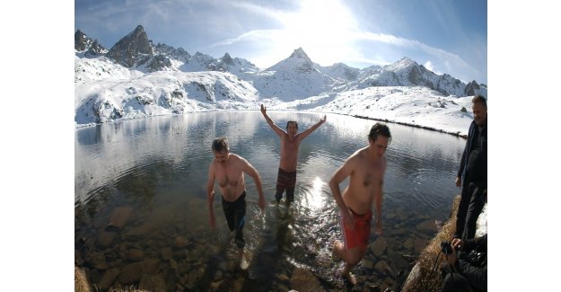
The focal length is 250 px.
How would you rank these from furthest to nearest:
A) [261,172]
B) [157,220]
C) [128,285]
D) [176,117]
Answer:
1. [176,117]
2. [261,172]
3. [157,220]
4. [128,285]

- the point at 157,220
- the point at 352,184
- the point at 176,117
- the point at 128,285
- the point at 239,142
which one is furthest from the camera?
the point at 176,117

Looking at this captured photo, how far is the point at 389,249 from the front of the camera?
21.9 feet

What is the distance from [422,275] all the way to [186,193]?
8.96 m

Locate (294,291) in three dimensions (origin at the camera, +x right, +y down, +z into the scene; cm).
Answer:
(28, 284, 495)

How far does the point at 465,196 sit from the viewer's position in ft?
18.0

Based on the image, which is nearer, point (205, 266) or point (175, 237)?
point (205, 266)

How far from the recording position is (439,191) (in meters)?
11.9

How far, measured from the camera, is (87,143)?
27125 millimetres

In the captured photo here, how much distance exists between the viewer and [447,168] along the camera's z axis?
16625mm

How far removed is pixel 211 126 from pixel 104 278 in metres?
41.4

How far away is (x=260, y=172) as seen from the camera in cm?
1414

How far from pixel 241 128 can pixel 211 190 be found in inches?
1411

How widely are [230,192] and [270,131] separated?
28651 mm

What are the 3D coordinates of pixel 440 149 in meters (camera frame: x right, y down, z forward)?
(15.09, 0.34, 23.97)

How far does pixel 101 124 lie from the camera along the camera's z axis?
194 ft

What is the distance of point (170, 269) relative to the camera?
5.91m

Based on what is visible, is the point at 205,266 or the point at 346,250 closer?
the point at 346,250

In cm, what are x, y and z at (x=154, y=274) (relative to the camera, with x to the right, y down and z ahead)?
(-285, 291, 575)

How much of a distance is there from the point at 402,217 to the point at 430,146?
20612 millimetres

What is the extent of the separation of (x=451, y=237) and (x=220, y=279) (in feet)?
18.1

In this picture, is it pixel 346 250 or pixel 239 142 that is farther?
pixel 239 142

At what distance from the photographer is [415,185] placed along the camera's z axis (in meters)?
12.5
